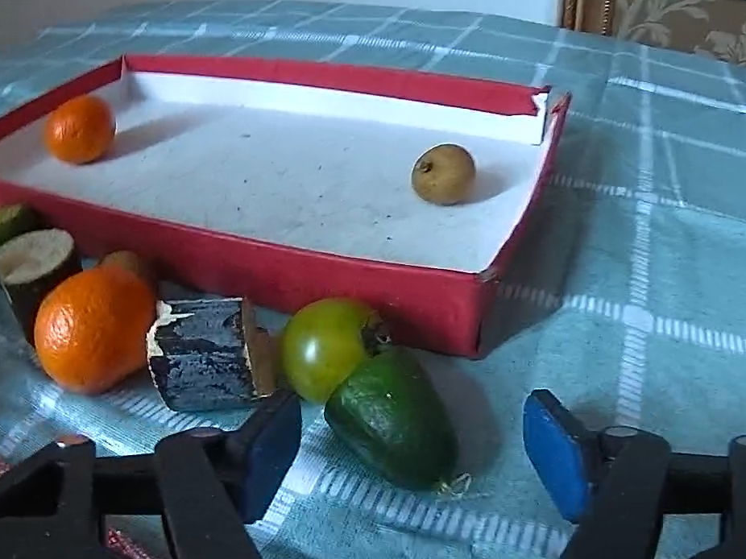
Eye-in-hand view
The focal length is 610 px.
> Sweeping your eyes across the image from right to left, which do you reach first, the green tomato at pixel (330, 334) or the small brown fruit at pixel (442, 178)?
the small brown fruit
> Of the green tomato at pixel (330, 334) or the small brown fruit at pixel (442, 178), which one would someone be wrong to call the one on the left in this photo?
the small brown fruit
